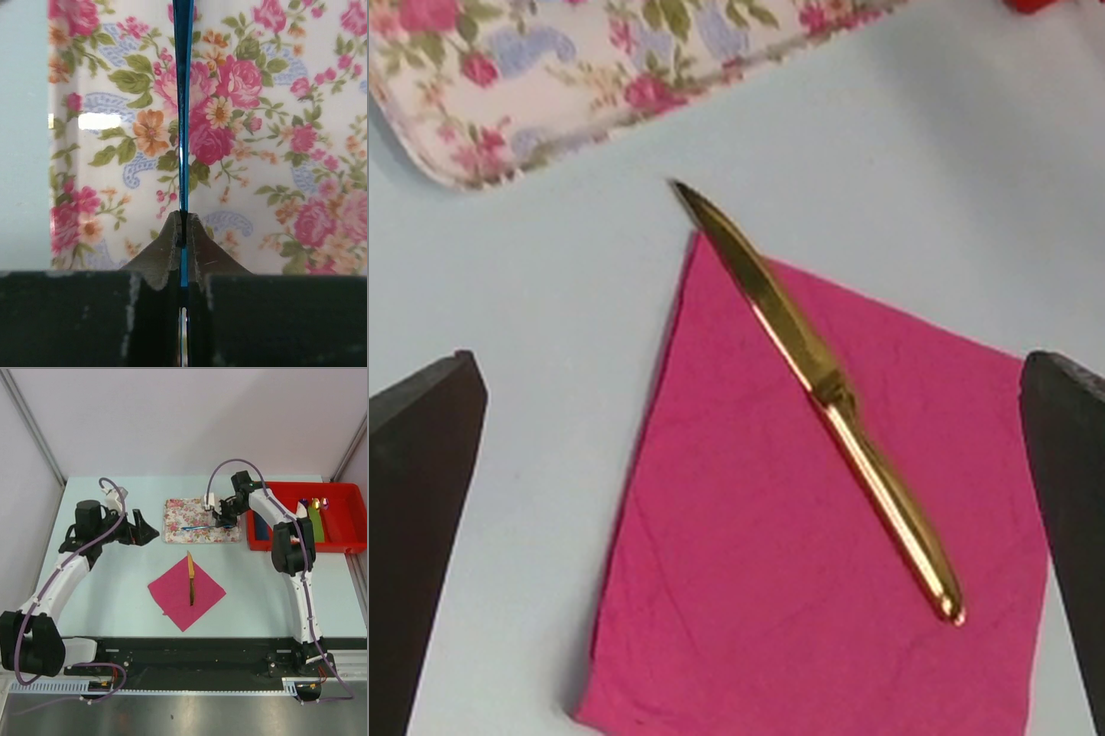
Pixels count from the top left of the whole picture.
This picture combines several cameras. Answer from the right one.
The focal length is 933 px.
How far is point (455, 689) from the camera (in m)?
0.300
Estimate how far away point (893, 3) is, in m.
0.440
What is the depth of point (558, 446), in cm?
33.3
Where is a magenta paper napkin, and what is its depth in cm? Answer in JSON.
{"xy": [823, 570], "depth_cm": 36.9}
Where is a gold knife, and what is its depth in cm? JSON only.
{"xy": [823, 394], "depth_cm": 38.5}
